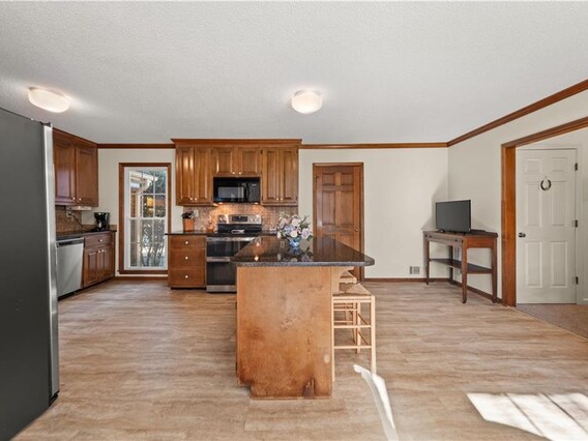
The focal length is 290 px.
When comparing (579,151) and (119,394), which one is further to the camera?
(579,151)

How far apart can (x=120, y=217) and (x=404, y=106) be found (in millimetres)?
4764

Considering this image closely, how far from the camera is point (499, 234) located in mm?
4023

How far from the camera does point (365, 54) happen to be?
2.22m

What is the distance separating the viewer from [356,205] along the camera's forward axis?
5.18 metres

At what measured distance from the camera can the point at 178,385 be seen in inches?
77.5

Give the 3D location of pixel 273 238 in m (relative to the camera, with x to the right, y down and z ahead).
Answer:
(-0.25, 0.21, 3.38)

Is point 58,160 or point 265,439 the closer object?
point 265,439

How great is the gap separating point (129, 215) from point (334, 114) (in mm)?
3946

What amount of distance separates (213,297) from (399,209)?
345 cm

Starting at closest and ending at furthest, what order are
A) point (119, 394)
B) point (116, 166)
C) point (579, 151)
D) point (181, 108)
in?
point (119, 394), point (181, 108), point (579, 151), point (116, 166)

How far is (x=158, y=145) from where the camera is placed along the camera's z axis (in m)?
4.92

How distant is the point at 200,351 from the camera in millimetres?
2458

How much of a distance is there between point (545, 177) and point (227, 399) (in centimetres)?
465

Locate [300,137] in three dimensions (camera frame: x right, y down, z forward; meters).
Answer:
(0.09, -1.32, 4.57)

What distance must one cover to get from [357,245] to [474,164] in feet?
7.14

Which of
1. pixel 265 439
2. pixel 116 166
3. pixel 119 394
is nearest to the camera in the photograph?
pixel 265 439

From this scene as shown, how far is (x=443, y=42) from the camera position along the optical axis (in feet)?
6.94

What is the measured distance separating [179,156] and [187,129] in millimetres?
688

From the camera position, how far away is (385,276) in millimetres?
5162

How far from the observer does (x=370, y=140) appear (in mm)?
4878

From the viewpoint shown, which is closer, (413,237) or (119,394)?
(119,394)

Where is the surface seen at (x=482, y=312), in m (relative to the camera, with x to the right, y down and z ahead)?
(2.29, 1.12, 3.63)
